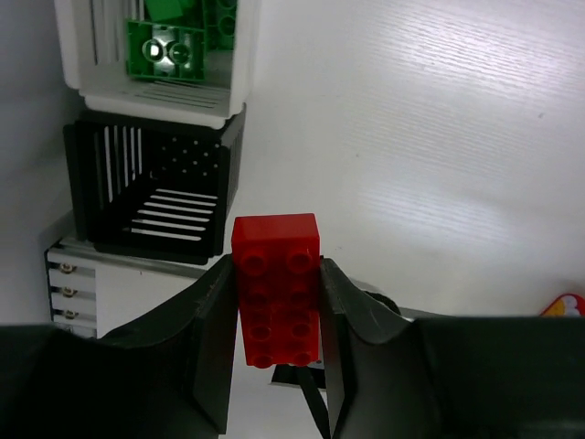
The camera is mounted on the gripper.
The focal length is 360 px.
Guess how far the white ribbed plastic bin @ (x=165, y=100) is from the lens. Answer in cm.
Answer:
19.0 cm.
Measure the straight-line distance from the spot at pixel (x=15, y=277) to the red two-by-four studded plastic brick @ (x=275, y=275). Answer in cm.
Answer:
32.3 cm.
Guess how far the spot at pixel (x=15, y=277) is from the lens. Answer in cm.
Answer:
33.1 cm.
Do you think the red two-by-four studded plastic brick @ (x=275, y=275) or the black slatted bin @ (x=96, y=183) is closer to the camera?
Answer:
The red two-by-four studded plastic brick.
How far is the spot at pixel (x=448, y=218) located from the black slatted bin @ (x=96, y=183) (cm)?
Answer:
27.9 cm.
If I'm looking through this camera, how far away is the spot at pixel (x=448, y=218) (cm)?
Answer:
32.2 cm.
